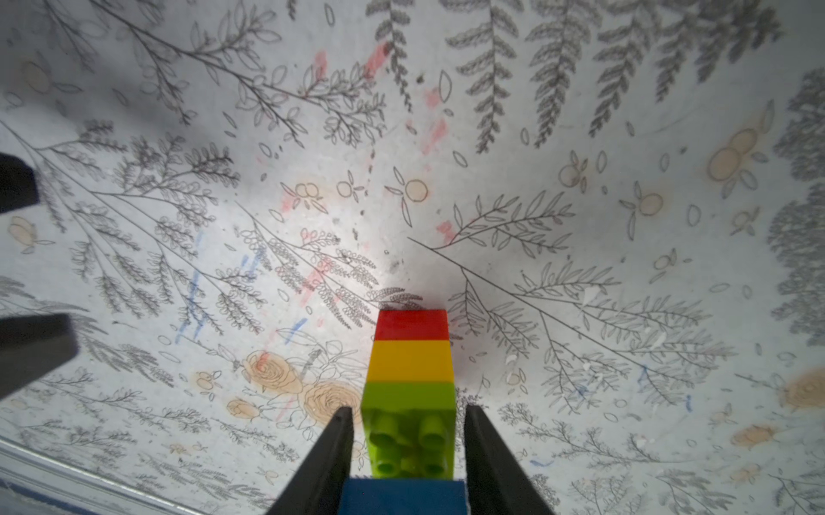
### What would it take, sideways and vertically, for the arm to point at the yellow brick at (405, 360) (metres)?
Left: 0.002m; up: 0.006m

### How much should the hand move in the plane normal to the approach direction to point right at the lime-green studded brick at (408, 412) (metres)?
Left: 0.001m; up: 0.005m

### Tell me the along-axis distance from the gripper's tips to the yellow brick at (405, 360). In metres, please.
0.019m

